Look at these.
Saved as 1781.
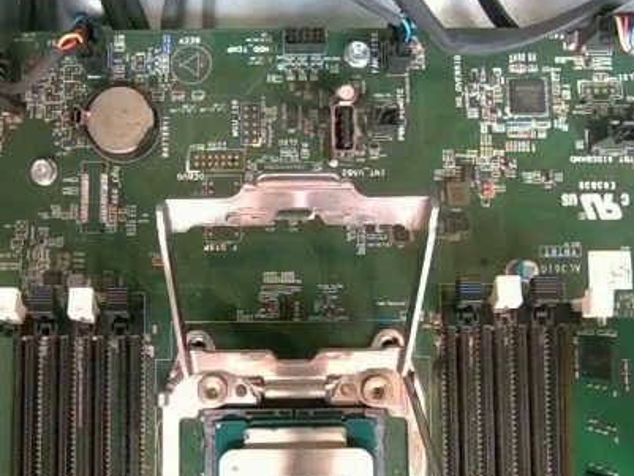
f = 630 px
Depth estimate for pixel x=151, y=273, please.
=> 18.2 cm
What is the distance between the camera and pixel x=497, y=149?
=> 19.4 cm
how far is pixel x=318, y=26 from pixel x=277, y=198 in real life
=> 9.2 cm
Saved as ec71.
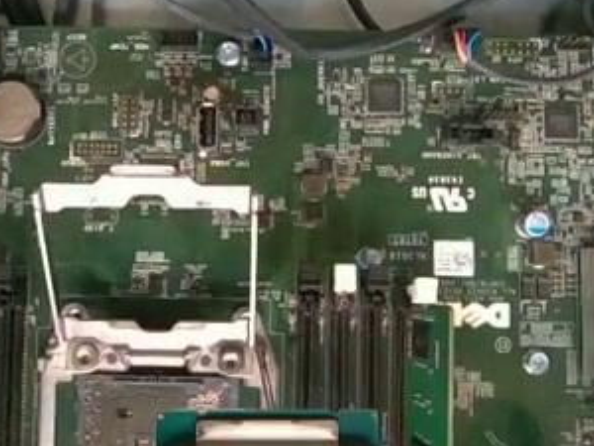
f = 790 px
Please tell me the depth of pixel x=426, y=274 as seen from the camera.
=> 26.0 cm
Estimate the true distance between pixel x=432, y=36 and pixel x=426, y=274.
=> 7.8 cm
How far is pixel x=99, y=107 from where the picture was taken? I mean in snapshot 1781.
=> 18.1 cm
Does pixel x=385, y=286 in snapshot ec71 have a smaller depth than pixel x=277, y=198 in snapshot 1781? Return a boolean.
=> false
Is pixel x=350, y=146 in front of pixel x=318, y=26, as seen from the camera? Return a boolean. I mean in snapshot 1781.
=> true
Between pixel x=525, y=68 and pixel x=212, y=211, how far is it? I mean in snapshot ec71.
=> 11.4 cm
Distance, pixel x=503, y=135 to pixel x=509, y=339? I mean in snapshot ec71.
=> 6.6 cm
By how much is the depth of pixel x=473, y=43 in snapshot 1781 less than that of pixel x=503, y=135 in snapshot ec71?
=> 7.9 cm
